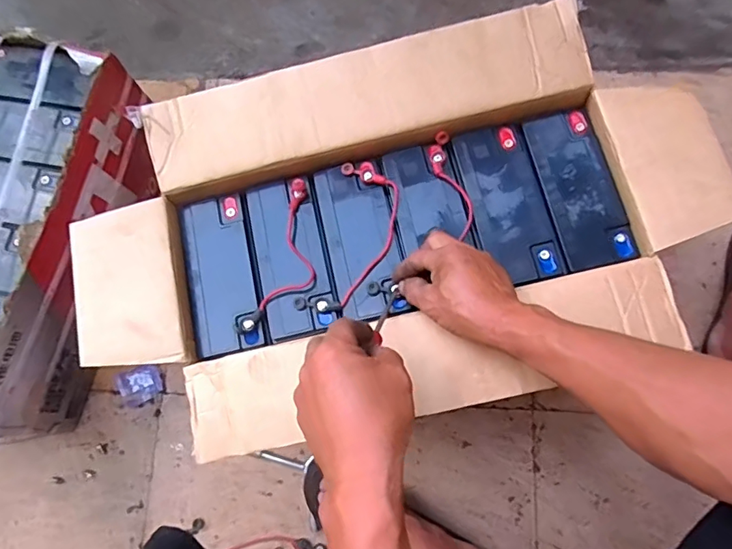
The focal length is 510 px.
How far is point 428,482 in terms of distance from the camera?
0.634 metres

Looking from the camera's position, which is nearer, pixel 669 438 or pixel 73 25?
pixel 669 438

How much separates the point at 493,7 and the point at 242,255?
59.7 cm

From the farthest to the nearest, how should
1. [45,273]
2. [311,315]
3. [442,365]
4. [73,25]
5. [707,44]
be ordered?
[73,25] > [707,44] > [45,273] > [311,315] > [442,365]

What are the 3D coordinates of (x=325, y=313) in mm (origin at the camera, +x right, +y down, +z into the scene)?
(-42, 40, 519)

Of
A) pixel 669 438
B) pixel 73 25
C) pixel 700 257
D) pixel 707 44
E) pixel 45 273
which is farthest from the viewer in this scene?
pixel 73 25

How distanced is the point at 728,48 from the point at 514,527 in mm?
742

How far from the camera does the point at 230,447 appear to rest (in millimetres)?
471

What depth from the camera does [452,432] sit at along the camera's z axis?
64.9cm

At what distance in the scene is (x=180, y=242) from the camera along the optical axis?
551 millimetres

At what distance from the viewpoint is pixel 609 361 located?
345 millimetres

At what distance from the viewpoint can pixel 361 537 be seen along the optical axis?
274 millimetres

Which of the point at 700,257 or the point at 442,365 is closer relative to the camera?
the point at 442,365

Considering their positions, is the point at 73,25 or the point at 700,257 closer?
the point at 700,257

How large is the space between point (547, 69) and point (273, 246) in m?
0.339

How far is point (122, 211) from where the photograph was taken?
531 millimetres

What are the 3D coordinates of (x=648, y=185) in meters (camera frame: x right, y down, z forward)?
(0.273, -0.086, 0.490)

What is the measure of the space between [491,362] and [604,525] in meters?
0.309

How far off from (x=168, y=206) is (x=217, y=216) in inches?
2.00

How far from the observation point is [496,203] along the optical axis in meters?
0.532

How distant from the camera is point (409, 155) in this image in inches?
21.77

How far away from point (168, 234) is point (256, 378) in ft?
0.588

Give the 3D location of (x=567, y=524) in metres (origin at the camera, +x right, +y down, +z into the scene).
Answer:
(0.241, 0.300, 0.608)
